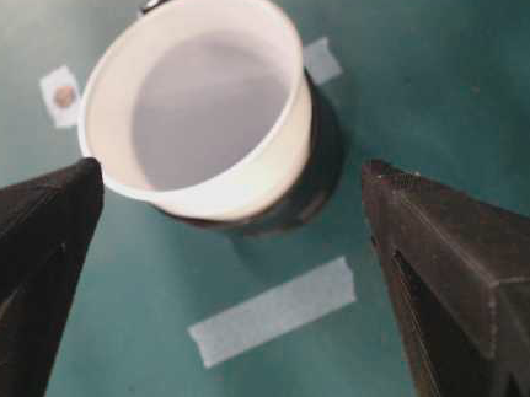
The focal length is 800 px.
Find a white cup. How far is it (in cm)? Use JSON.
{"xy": [196, 113], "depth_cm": 28.0}
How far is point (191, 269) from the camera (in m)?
0.342
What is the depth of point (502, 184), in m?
0.313
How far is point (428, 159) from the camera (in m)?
0.323
